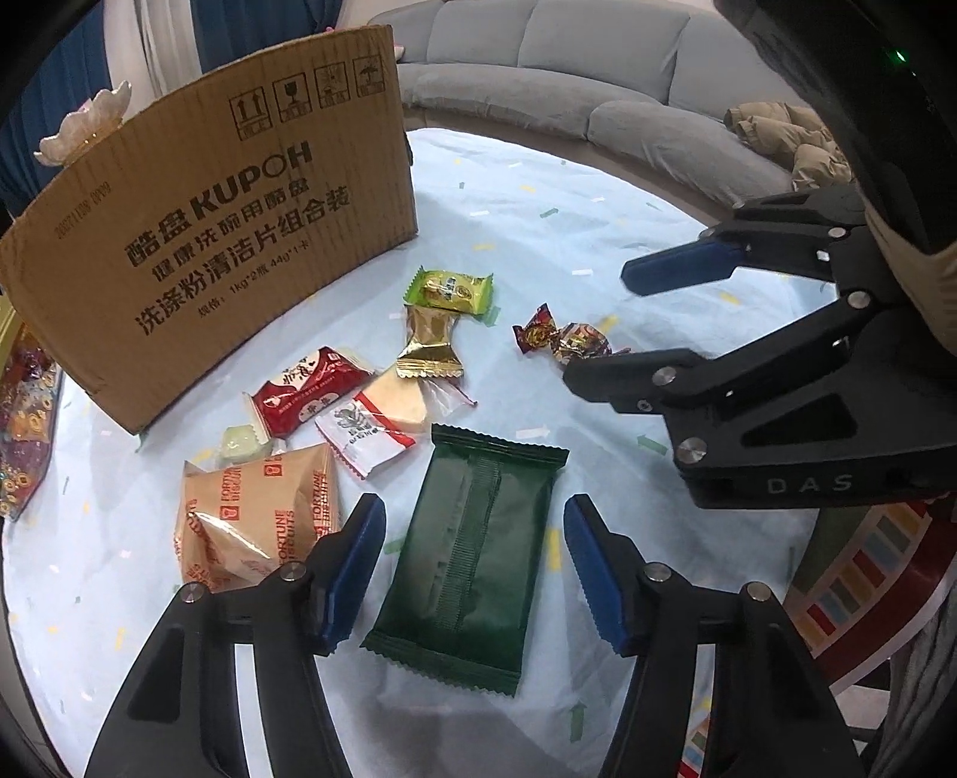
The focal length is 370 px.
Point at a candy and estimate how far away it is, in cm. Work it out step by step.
Location: (447, 290)
Opposite edges: (409, 286), (491, 296)
Apparent span = √((491 - 409)² + (296 - 286)²) = 83 px
Physical span ≈ 4.4 cm
Distance = focal length · physical span / apparent span = 370 · 4.4 / 83 = 19.6 cm
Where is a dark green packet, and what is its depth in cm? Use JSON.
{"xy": [453, 617], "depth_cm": 10.9}
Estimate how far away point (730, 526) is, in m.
0.122
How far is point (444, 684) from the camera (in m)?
0.100
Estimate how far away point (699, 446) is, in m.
0.070
